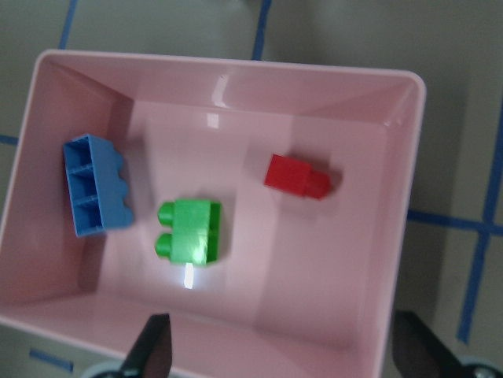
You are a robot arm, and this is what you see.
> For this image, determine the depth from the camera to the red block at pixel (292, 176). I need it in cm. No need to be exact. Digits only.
33
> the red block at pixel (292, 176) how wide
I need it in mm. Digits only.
30
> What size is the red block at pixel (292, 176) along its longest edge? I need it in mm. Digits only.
63
